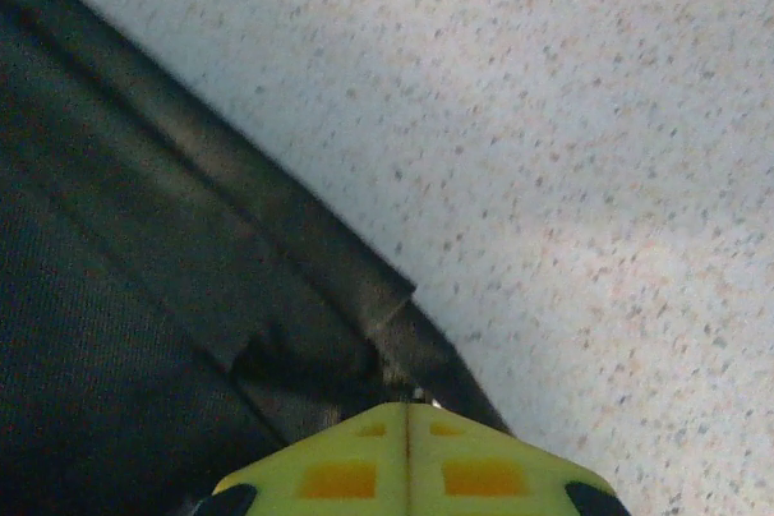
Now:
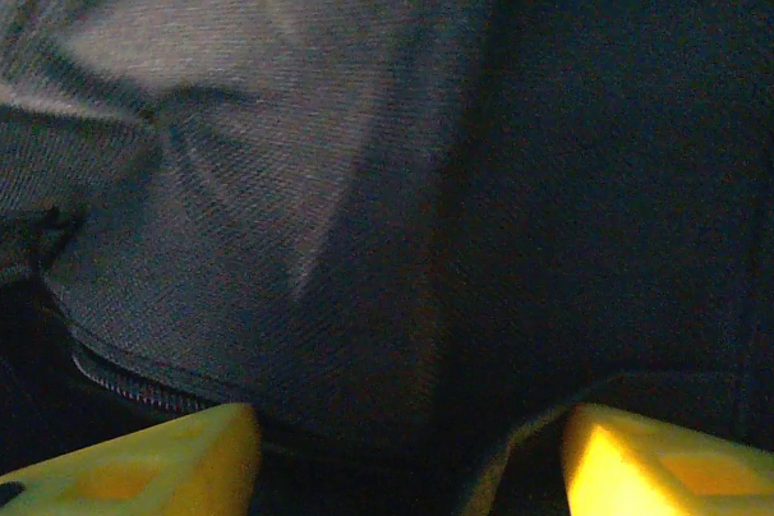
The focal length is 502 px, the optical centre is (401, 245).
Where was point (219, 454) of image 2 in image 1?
on the gripper
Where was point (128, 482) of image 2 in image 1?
on the gripper
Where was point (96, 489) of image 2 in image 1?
on the gripper
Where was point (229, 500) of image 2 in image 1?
on the gripper
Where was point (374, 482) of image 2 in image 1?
out of view
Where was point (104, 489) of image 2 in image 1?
on the gripper
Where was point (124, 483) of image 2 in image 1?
on the gripper
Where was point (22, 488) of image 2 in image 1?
on the gripper
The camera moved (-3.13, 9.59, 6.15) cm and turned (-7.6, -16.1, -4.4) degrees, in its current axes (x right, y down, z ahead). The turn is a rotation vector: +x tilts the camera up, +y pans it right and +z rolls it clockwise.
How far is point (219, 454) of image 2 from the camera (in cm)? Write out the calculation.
In image 1: it moves with the camera, so can't triangulate
Estimated depth ≈ 7.6 cm
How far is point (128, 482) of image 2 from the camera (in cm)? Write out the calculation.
In image 1: it moves with the camera, so can't triangulate
Estimated depth ≈ 7.0 cm
